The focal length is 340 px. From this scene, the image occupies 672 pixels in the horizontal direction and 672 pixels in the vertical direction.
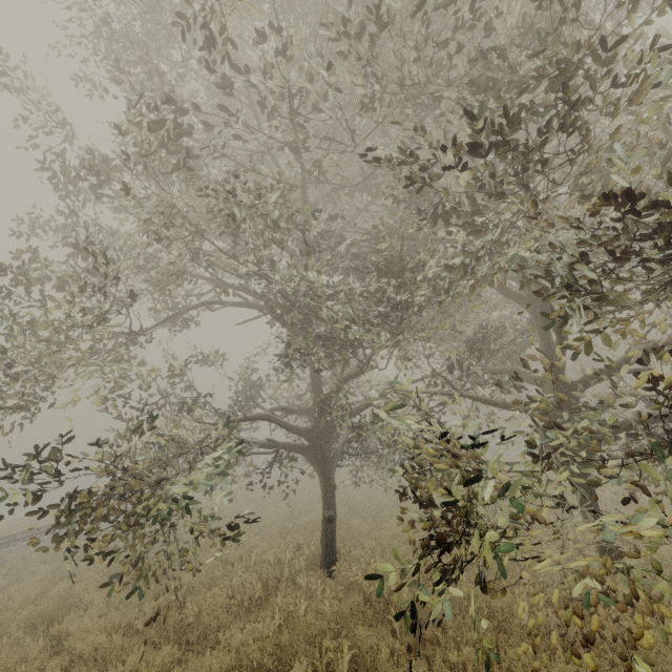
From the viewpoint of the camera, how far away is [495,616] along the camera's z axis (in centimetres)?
555

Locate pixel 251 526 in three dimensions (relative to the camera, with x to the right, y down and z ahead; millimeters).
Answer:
(-3650, 8229, 14508)

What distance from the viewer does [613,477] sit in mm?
3732

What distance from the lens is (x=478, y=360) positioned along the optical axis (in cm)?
813

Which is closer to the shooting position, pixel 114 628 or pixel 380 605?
pixel 380 605

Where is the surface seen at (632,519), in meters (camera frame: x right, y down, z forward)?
(1.84, 1.14, 2.08)

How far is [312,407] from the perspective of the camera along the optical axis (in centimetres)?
970

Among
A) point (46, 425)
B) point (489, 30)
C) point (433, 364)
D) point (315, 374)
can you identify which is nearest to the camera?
point (489, 30)

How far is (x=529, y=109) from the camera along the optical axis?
11.7 feet

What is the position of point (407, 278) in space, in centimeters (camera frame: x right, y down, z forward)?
(142, -113, 662)

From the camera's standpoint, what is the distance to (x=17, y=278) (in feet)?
23.0

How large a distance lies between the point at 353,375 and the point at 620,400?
1468 cm

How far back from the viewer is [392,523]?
460 inches

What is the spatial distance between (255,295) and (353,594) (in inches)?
296

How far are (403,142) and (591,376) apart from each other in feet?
18.8

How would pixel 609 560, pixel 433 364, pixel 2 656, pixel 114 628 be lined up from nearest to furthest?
pixel 609 560, pixel 2 656, pixel 114 628, pixel 433 364

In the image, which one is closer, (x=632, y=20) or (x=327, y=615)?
(x=632, y=20)

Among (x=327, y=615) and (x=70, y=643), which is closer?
(x=327, y=615)

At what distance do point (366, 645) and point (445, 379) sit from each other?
16.3 feet

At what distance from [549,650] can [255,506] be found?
17.5m

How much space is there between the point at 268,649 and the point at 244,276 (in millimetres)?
6361

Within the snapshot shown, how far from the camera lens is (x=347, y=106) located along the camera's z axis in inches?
308

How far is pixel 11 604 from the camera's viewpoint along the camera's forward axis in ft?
27.6
